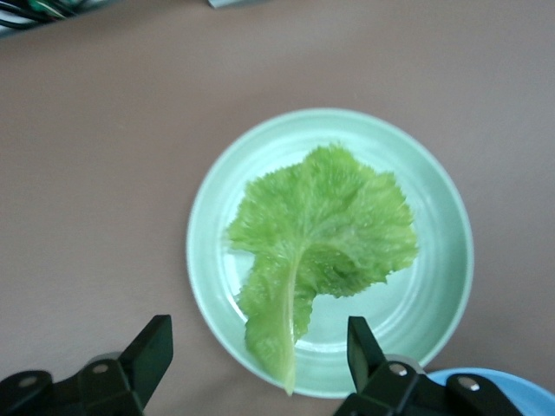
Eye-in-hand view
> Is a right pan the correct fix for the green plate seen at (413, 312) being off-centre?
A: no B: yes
B
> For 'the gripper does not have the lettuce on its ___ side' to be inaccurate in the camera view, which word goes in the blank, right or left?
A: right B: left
A
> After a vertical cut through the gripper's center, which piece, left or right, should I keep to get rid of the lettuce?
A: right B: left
B
